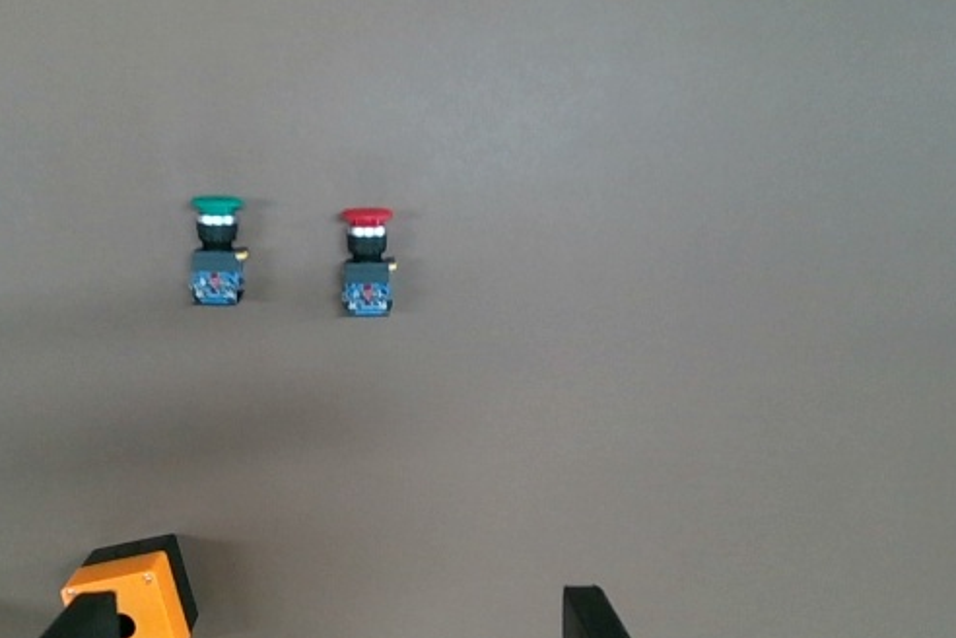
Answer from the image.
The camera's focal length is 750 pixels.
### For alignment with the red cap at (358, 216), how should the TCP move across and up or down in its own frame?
Left: 0.009 metres and up: 0.095 metres

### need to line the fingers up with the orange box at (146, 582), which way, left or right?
Left

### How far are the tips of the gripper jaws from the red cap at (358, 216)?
0.409 metres

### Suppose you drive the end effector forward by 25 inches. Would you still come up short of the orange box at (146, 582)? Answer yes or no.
No

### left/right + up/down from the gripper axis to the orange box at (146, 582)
Left: 0.167 metres and down: 0.174 metres

